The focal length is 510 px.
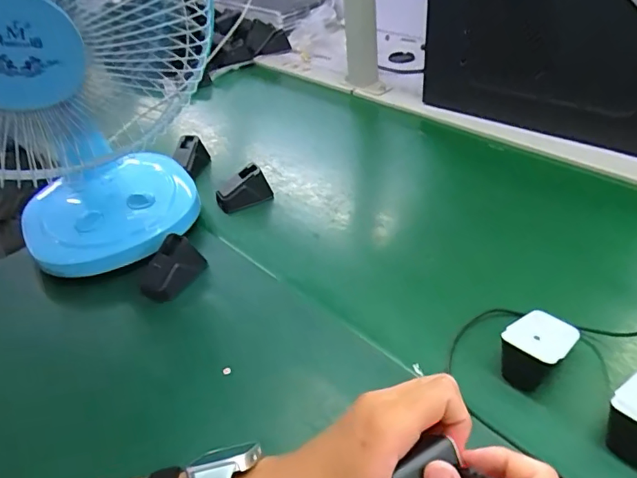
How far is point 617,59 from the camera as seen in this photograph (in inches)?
26.03

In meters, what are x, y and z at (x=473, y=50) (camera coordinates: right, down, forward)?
(0.214, -0.260, 0.710)

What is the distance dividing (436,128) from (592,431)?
505 mm

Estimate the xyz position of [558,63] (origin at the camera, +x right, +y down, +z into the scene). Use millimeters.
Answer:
(322, -235, 691)

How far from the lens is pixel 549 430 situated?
0.39 m

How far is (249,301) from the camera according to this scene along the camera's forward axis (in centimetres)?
51.9

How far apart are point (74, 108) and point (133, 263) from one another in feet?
0.59

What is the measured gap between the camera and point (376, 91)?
0.86m

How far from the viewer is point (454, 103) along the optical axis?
0.78 metres

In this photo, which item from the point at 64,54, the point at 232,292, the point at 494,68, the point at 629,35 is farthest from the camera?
the point at 494,68

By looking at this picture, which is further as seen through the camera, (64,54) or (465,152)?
(465,152)

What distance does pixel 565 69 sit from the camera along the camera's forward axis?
2.271 ft

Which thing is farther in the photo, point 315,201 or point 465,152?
point 465,152

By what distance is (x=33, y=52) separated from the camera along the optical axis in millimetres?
387

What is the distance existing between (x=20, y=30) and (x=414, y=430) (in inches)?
15.06

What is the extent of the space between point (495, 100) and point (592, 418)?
49.3cm

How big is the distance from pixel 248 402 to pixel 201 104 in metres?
0.64

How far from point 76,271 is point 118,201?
91 mm

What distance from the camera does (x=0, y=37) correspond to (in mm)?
375

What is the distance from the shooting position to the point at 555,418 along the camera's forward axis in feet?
1.31

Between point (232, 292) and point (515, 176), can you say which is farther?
point (515, 176)

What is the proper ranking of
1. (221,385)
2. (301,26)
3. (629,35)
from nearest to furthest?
(221,385), (629,35), (301,26)

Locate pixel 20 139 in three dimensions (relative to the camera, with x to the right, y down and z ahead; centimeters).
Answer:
(-28.2, -9.4, 48.2)
